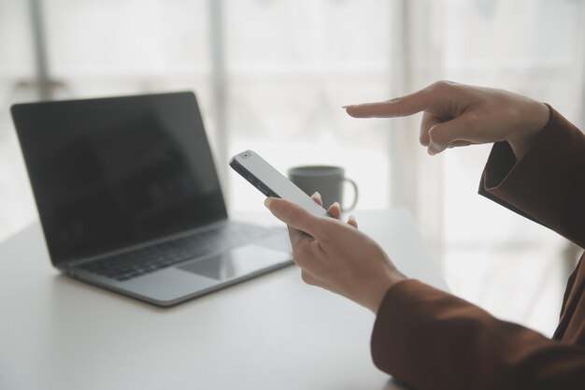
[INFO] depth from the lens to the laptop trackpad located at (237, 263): 1.081 meters
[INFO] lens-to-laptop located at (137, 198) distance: 1.180 meters
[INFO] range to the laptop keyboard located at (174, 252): 1.124 meters
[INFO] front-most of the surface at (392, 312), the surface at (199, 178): The surface at (392, 312)
